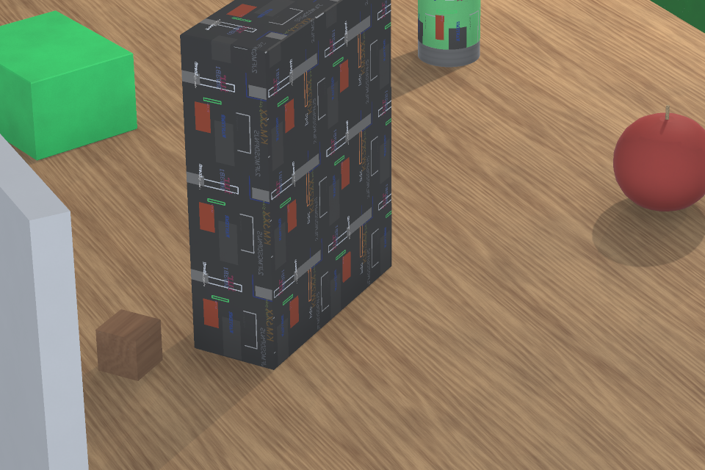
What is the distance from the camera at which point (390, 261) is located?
5.349 ft

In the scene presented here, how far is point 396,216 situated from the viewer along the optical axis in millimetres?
1701

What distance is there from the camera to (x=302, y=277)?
152.2 cm

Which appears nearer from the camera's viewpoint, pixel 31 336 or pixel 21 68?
pixel 31 336

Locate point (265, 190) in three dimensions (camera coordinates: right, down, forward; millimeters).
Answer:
(-52, -27, 1459)

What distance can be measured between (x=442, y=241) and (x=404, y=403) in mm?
213

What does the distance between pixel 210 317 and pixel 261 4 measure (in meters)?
0.199

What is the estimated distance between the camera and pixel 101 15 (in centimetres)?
203.4

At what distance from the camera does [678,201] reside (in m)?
1.677

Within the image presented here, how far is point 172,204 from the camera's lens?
1721 mm

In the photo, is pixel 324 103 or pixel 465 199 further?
pixel 465 199

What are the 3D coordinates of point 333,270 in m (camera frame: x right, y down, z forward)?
(-0.012, 0.023, 1.558)

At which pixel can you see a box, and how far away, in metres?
(62, 86), 1.776 metres

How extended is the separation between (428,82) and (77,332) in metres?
0.791

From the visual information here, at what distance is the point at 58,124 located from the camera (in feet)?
5.859

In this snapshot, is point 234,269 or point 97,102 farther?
point 97,102

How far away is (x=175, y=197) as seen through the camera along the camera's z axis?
5.680 ft

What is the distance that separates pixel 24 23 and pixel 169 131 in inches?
5.60
